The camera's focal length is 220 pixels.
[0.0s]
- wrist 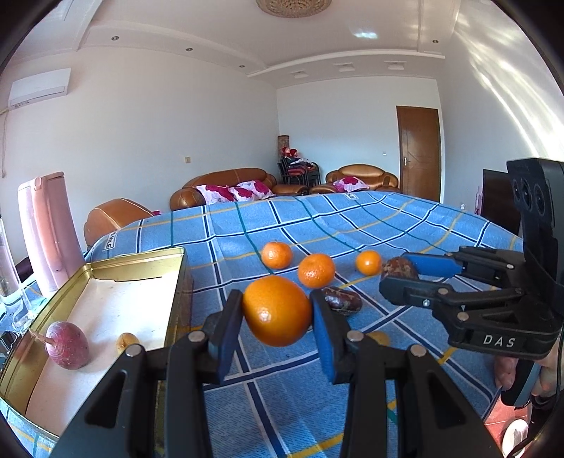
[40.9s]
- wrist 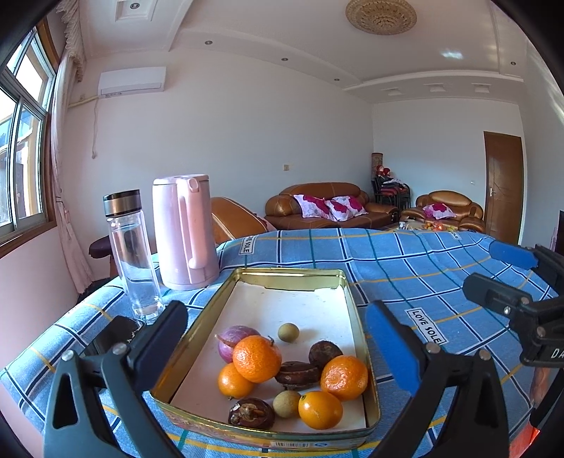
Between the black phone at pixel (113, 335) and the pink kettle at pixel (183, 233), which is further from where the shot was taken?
The pink kettle.
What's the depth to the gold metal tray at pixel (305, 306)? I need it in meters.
Around 0.34 m.
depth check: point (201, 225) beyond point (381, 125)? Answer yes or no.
No.
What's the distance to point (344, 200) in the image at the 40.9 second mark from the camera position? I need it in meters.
Around 2.99 m.
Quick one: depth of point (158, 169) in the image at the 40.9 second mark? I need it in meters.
Around 2.04 m.
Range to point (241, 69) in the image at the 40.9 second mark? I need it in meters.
Around 2.22 m.
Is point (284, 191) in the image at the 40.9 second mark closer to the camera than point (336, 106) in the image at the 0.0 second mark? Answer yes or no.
Yes.
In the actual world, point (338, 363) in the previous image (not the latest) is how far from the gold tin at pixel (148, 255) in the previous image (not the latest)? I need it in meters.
Around 0.30 m.
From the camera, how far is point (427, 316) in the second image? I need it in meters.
Around 0.27 m.
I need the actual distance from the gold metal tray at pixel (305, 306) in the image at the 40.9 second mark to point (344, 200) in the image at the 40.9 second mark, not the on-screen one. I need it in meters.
Around 2.91 m.
